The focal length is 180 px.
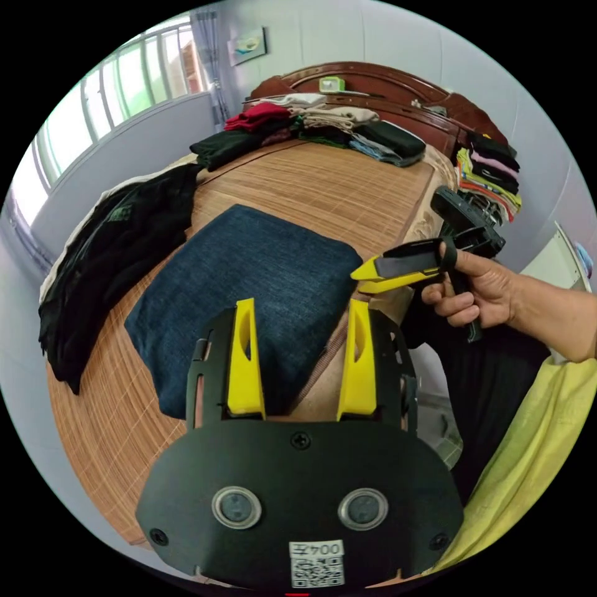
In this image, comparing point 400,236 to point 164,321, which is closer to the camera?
point 164,321

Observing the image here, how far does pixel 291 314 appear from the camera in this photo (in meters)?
0.27

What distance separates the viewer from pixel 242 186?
63.2cm

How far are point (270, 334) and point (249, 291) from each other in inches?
3.70

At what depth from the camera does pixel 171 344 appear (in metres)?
0.26

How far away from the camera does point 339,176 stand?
2.073 ft

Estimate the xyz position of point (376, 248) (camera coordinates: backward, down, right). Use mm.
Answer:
(-420, -147, 199)

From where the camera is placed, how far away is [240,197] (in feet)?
1.92

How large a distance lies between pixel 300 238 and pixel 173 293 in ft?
0.92

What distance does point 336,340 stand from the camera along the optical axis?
12.24 inches

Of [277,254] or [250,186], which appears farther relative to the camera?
[250,186]

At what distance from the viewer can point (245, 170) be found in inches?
28.46

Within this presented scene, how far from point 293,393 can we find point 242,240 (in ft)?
1.02

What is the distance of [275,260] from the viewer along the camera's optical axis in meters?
0.33

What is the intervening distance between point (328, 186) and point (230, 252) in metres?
0.50

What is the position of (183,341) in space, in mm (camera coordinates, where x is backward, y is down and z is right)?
(-263, 63, -202)

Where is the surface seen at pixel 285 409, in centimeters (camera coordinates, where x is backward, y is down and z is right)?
(-25.0, 16.5, -2.3)

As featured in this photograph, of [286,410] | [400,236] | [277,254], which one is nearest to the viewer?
[286,410]

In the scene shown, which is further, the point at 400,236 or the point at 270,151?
the point at 270,151

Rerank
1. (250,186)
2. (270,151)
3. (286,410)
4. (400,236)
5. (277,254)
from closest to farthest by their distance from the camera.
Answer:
1. (286,410)
2. (277,254)
3. (400,236)
4. (250,186)
5. (270,151)

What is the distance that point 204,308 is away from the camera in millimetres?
291

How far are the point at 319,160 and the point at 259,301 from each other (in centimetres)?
89.8

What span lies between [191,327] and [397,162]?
119.5 centimetres
